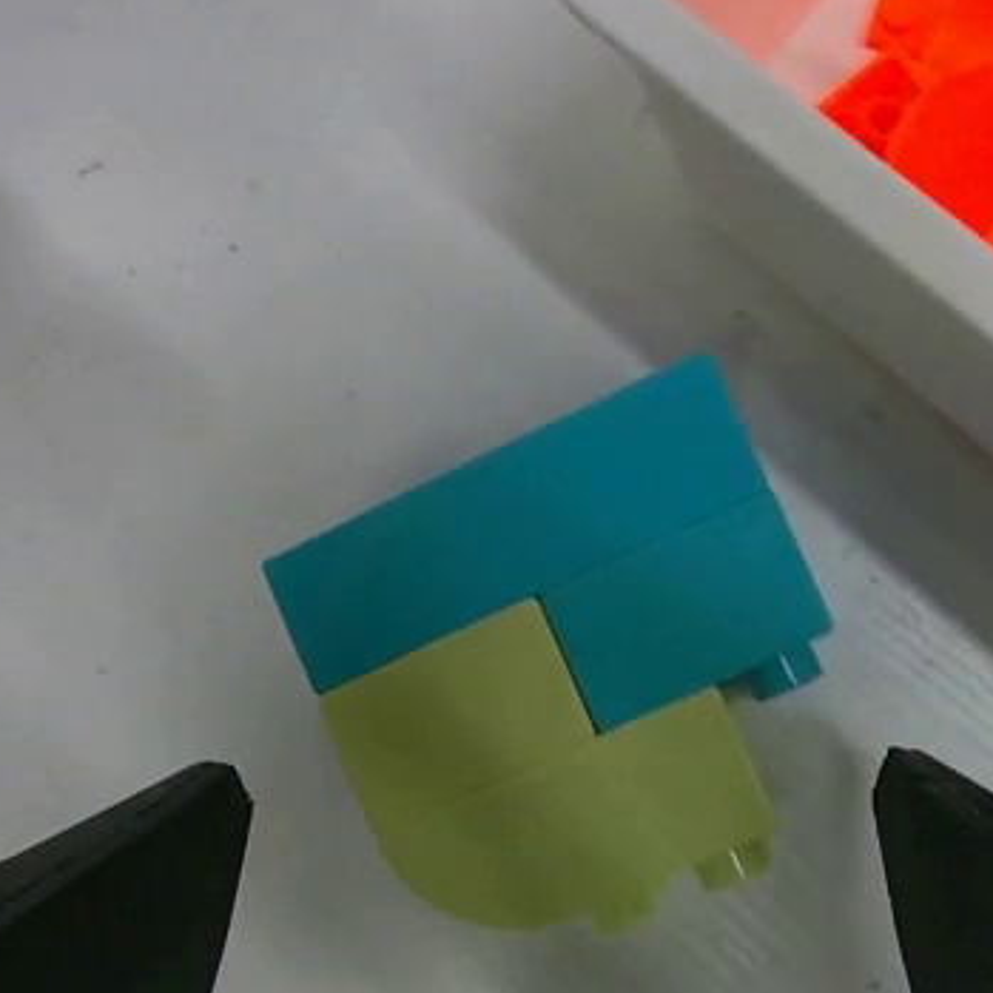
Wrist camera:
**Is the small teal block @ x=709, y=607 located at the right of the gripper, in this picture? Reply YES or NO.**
YES

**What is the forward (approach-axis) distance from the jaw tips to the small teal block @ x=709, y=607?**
0.9 centimetres

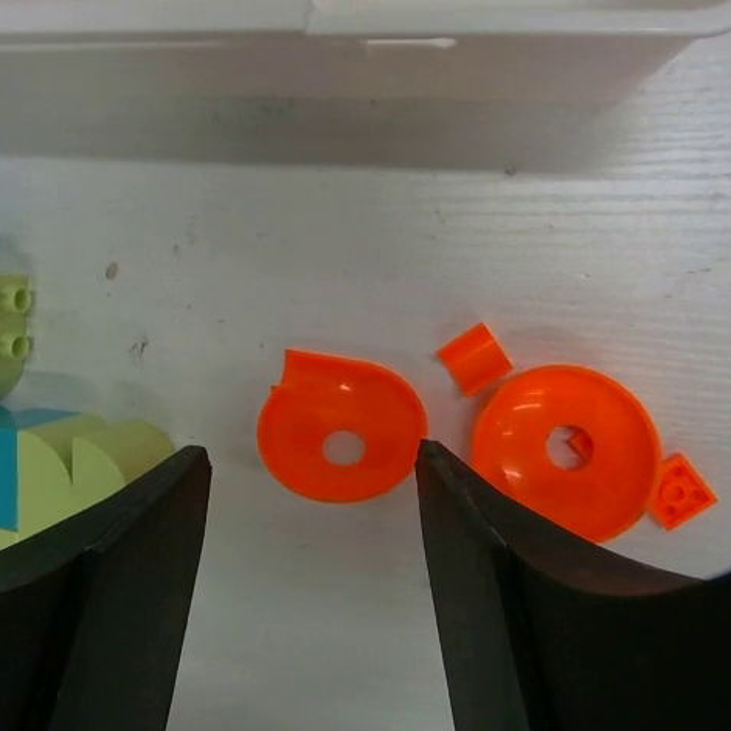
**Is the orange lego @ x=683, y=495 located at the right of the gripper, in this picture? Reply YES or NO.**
YES

